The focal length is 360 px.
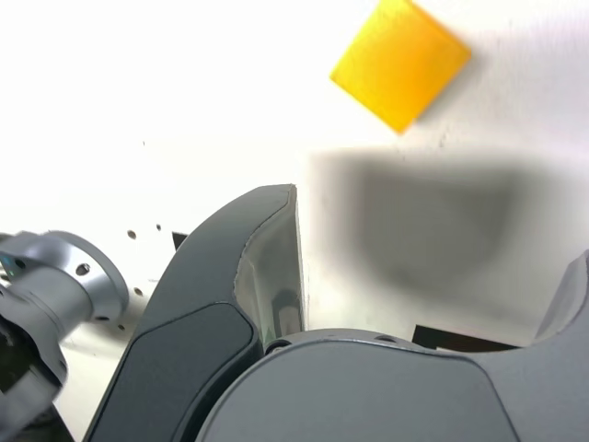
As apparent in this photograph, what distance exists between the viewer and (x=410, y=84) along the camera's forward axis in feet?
0.469

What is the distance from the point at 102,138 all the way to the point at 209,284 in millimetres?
225

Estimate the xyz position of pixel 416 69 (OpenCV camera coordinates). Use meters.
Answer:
(0.049, -0.060, 0.140)

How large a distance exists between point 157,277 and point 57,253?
0.090 m

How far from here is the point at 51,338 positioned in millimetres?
291

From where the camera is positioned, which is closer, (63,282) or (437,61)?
(437,61)

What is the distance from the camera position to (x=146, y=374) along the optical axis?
0.207 feet

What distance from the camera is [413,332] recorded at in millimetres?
260

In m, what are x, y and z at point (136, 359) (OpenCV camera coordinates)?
(-0.029, 0.025, 0.066)

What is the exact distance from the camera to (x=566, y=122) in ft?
0.550

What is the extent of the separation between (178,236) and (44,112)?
13.1 centimetres

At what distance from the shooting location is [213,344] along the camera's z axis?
66 millimetres

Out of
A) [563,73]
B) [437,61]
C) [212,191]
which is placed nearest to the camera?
[437,61]

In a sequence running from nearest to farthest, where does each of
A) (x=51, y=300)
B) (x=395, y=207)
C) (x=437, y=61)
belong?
(x=437, y=61) < (x=395, y=207) < (x=51, y=300)

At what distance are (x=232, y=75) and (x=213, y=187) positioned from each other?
76mm

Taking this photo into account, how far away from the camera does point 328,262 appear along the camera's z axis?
251mm

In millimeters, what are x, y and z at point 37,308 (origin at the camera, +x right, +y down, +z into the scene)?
(-203, 70, 284)

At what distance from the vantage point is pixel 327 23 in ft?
0.581

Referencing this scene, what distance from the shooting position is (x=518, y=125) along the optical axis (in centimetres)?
17.4

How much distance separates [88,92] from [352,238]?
0.201 metres

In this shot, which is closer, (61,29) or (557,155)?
(557,155)

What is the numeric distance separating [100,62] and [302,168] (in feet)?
0.475

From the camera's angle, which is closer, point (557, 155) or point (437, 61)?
point (437, 61)
